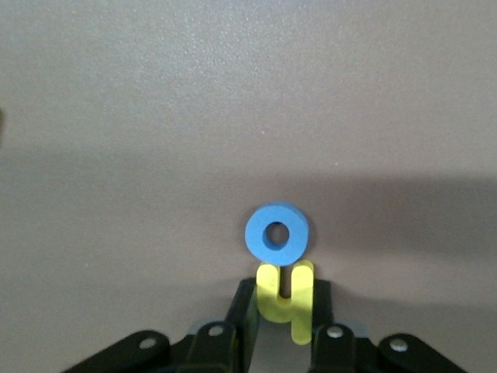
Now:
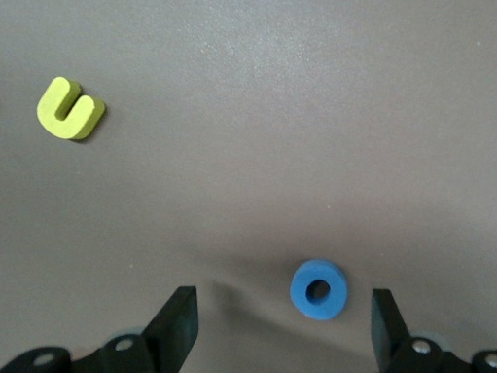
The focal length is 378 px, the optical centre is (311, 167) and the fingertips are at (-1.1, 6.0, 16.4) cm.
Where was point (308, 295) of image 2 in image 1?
[265, 239]
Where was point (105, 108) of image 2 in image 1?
[0, 112]
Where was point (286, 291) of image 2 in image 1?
[241, 238]
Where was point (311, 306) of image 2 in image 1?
[272, 249]
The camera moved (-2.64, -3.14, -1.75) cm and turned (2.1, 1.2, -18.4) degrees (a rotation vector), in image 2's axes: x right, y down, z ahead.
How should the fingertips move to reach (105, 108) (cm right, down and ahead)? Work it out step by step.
In image 1: (0, 112)
Lens distortion: small
Without the rotation = (0, 112) rotated by (-2.1, -1.2, 18.4) degrees = (21, 28)
Parallax in x = 21 - 105 = -84 px
Pixels from centre = 21 - 311 = -290 px
Depth = (focal length * move right - pixels from centre * move ahead) / parallax = (378 * (-2.64) - (-290) * (-1.75)) / (-84) = (-997.92 - 507.5) / (-84) = -1505.42 / (-84) = 17.9 cm
Right of the camera = (x - centre x) * depth / focal length = (105 - 311) * 17.9 / 378 = -9.8 cm
Down from the camera = (y - centre y) * depth / focal length = (108 - 167) * 17.9 / 378 = -2.8 cm
Offset = (right, down, depth) - fingertips = (-9.8, -2.8, 17.9) - (-1.1, 6.0, 16.4) = (-8.7, -8.8, 1.5) cm
Is that point where the fingertips would close? no
